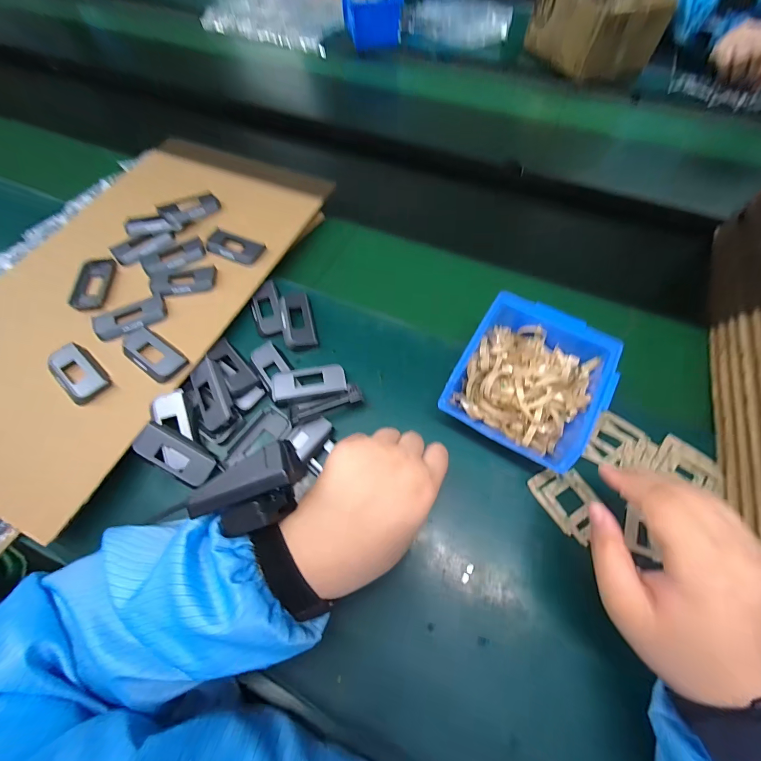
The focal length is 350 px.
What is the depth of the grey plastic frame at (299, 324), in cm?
40.2
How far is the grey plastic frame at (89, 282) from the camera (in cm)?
41.4
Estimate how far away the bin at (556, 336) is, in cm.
33.8
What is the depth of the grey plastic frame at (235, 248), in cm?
44.2
